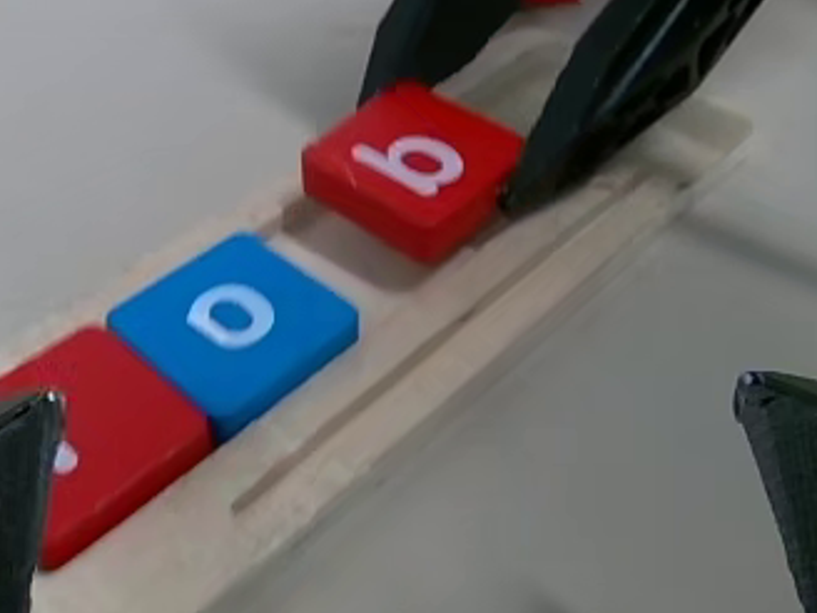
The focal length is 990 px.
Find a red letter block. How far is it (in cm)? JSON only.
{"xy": [412, 168], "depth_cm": 17.6}
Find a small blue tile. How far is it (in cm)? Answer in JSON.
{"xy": [235, 325], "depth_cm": 15.9}
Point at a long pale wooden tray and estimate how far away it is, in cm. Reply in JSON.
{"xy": [442, 330], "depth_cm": 16.5}
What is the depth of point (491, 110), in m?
0.21
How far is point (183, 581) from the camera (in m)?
0.14
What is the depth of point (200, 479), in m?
0.15
